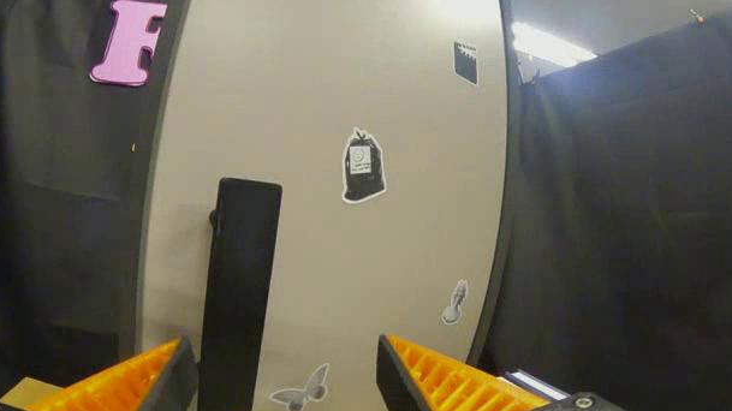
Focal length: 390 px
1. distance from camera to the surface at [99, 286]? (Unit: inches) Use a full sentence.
Measured from the camera, the surface at [99, 286] is 27.4 inches away.
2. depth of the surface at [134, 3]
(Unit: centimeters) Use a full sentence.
The camera sees the surface at [134, 3] at a depth of 86.2 centimeters.
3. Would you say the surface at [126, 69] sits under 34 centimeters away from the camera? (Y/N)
N
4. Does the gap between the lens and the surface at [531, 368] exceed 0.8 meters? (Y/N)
Y
